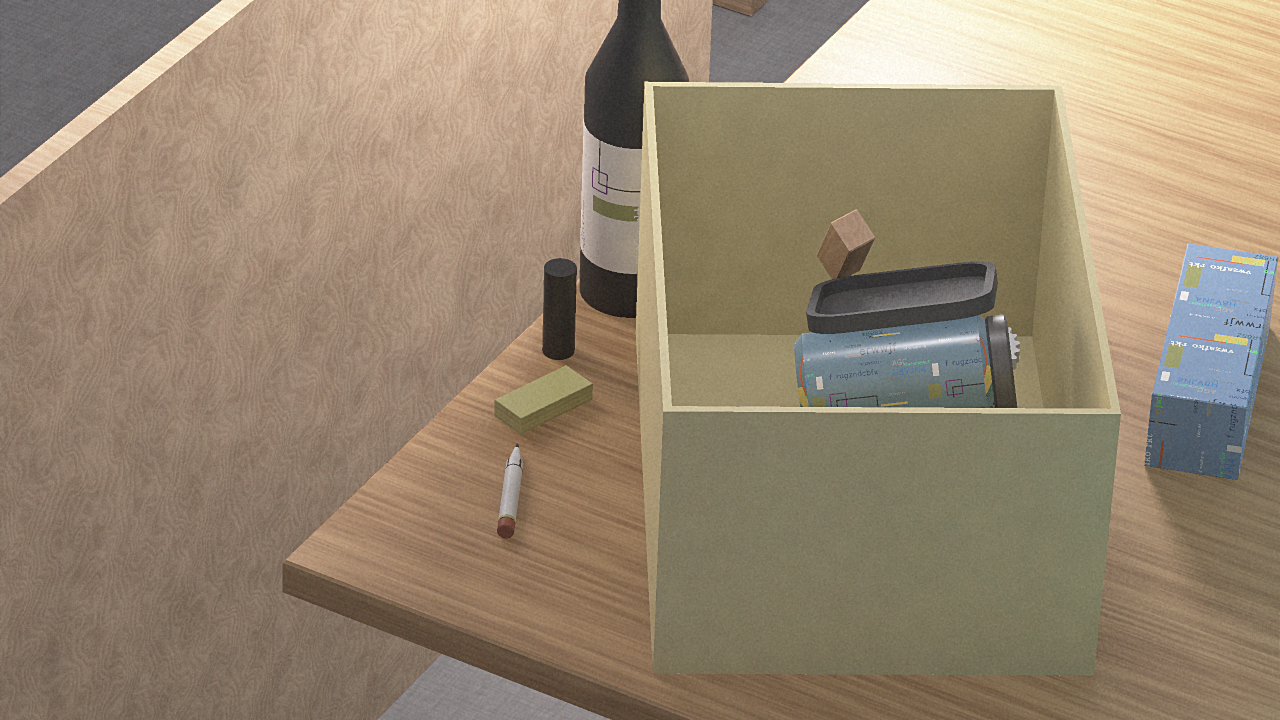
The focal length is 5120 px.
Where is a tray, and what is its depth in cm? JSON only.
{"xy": [902, 297], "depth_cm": 353.2}
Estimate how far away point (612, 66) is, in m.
3.70
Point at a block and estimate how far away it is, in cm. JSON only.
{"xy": [846, 245], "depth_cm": 353.7}
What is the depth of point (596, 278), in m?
3.80
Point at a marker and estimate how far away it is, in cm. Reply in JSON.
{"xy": [510, 494], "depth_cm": 360.4}
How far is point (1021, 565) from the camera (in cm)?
342.0
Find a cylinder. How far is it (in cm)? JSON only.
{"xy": [559, 309], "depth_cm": 373.2}
